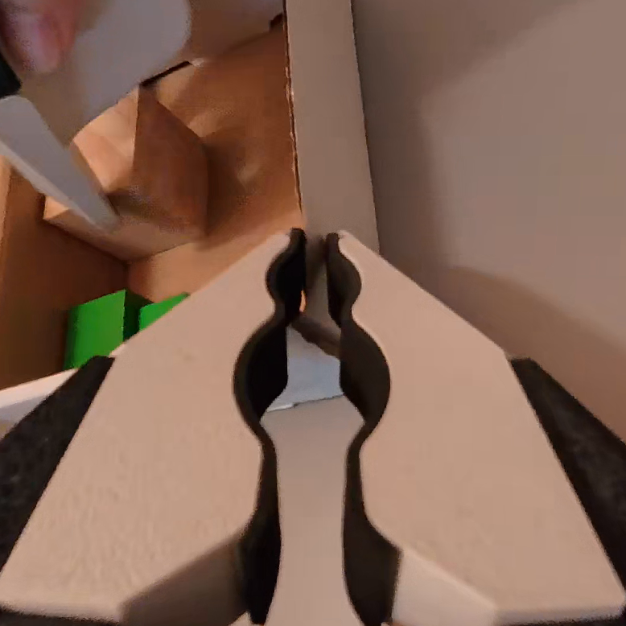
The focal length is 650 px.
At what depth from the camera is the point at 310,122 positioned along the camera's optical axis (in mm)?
161

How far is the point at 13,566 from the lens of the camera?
68 mm

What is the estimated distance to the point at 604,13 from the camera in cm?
17.9

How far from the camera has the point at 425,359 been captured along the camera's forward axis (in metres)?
0.10

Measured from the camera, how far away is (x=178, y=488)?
76 millimetres

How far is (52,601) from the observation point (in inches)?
2.55

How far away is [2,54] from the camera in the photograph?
0.457 ft

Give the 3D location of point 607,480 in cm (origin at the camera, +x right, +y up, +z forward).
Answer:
(3.5, -2.0, 7.8)

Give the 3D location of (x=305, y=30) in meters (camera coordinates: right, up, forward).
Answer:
(-0.002, 0.077, 0.175)

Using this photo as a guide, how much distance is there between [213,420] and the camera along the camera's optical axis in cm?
8.6

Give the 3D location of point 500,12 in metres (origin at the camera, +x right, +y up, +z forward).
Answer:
(0.057, 0.092, 0.197)

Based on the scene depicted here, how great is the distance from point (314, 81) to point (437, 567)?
0.452ft

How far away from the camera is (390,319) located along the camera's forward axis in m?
0.10
